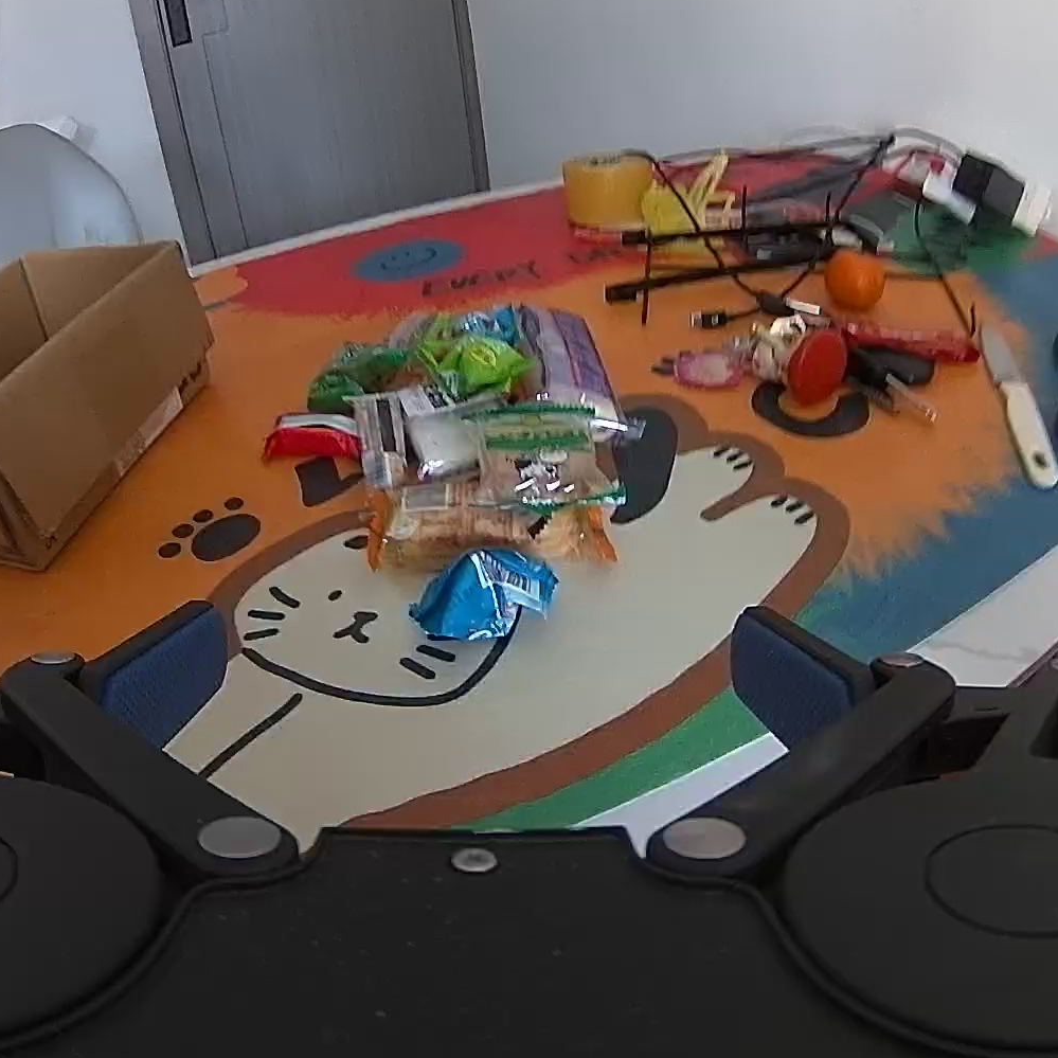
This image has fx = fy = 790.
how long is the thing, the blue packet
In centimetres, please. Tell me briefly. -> 5.3cm.
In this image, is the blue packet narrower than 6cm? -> Yes
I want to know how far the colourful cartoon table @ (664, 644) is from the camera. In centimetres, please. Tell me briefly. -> Maybe 29.1cm.
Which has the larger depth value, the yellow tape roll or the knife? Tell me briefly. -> The yellow tape roll, by depth.
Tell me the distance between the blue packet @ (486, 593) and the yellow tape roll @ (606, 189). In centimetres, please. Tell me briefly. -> Roughly 45.5cm.
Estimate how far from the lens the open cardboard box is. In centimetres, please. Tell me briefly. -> Looks like 34.6cm.
